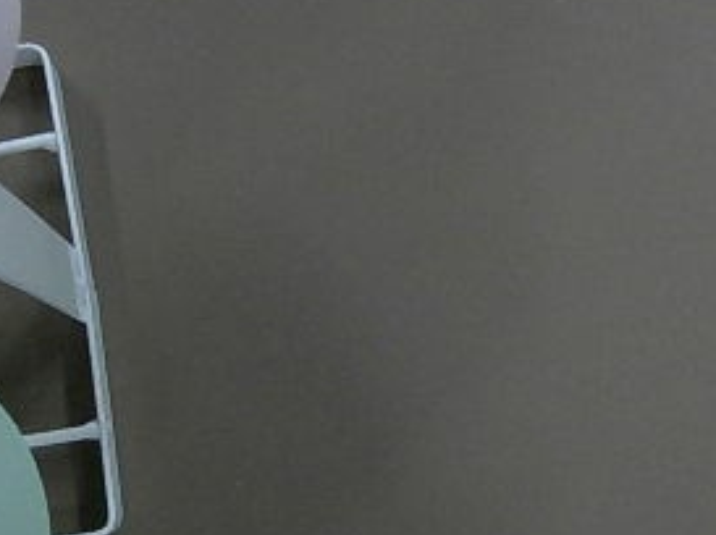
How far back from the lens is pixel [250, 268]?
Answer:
333 mm
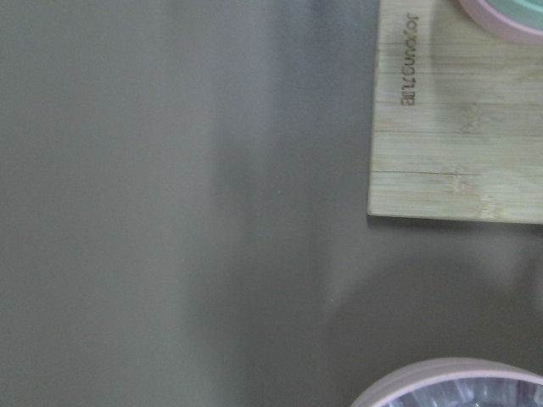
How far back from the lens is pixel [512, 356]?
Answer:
298 mm
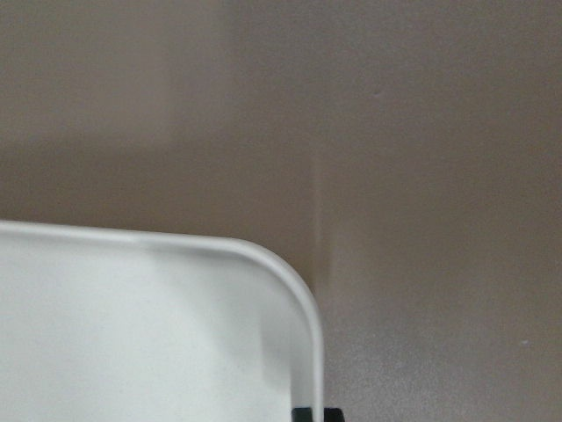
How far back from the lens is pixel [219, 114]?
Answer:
189 mm
